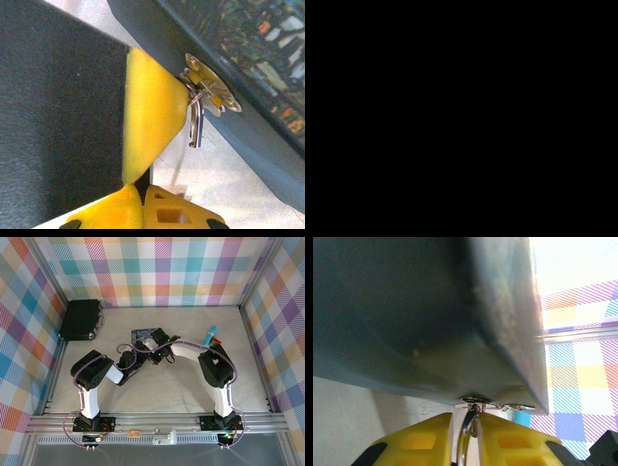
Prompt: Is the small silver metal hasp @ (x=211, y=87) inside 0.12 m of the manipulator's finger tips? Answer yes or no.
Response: Yes

